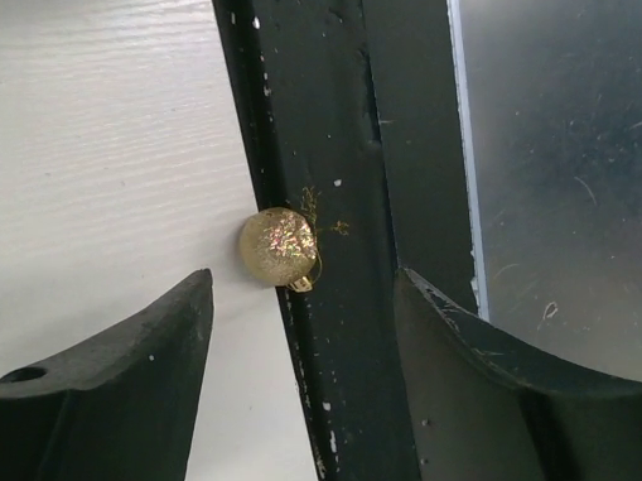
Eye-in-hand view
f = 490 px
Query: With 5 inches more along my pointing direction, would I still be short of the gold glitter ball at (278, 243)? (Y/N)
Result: N.
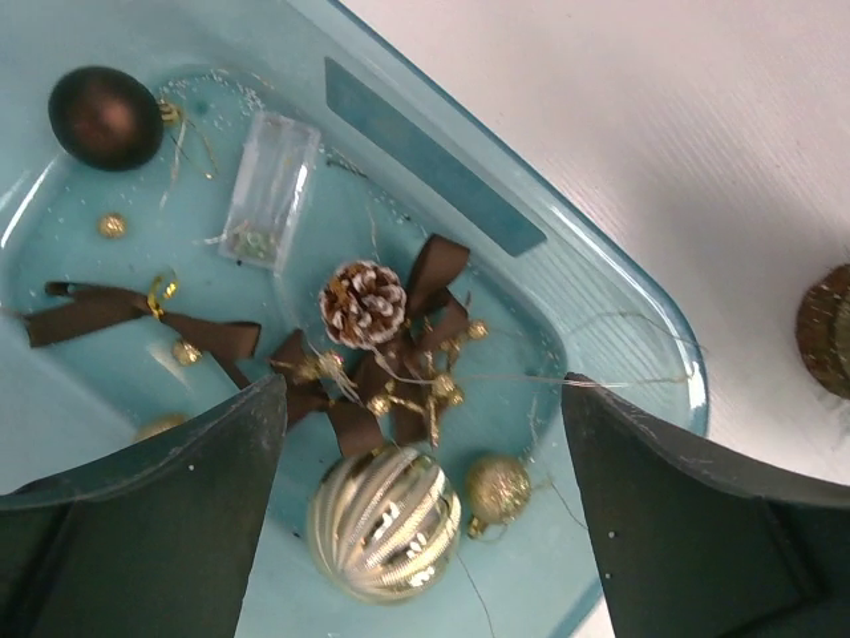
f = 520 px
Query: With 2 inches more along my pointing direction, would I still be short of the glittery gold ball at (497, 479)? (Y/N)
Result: N.
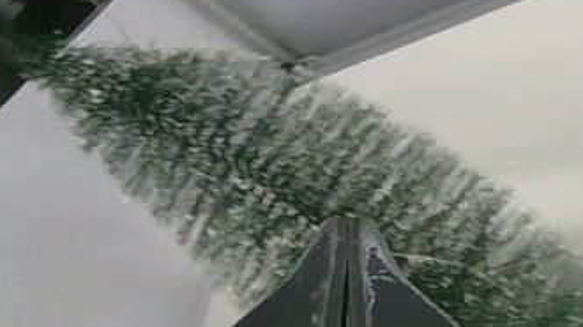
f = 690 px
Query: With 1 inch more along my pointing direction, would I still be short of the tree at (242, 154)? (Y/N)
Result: Y.
